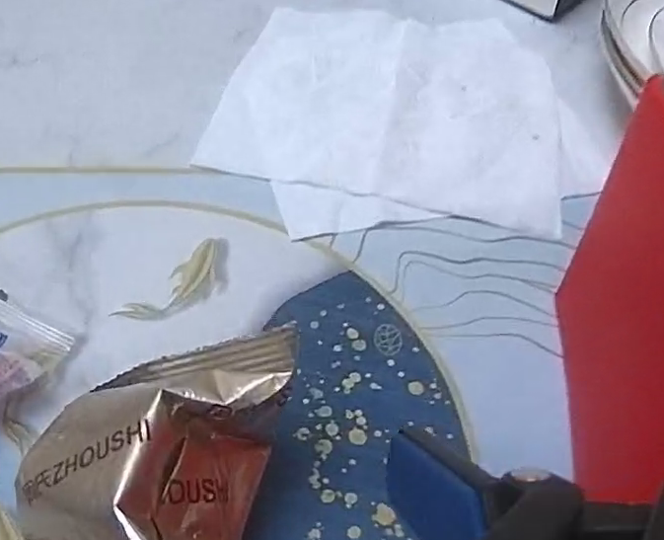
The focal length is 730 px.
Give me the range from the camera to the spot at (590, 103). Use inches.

14.7 in.

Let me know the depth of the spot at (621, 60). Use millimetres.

330 mm.

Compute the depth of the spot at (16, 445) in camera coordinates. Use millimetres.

227 mm.

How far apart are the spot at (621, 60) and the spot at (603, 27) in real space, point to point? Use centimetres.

2.6 cm.

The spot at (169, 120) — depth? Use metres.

0.339 m.

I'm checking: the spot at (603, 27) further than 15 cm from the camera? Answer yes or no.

Yes.

